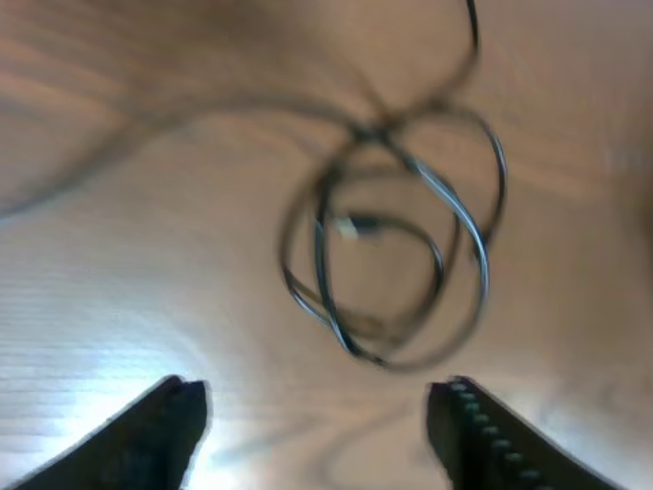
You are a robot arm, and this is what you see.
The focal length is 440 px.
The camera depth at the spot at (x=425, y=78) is 32 centimeters.
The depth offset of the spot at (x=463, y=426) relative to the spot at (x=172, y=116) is -17 centimeters.
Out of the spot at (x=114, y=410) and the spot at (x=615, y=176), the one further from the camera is the spot at (x=615, y=176).
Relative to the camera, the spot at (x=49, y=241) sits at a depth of 23 centimeters.
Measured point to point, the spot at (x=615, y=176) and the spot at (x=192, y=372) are 42 centimeters apart.
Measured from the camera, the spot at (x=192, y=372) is 27 centimeters away.
